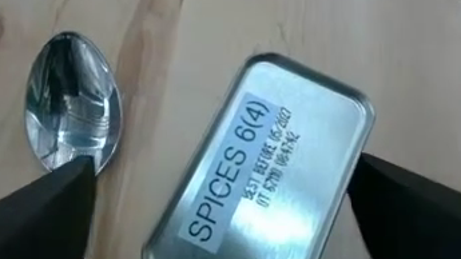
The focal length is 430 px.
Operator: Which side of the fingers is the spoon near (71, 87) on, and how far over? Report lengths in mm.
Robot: For the spoon near (71, 87): 54 mm left.
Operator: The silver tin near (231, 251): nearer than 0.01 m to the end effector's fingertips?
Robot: No.
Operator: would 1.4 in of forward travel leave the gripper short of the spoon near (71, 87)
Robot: Yes.
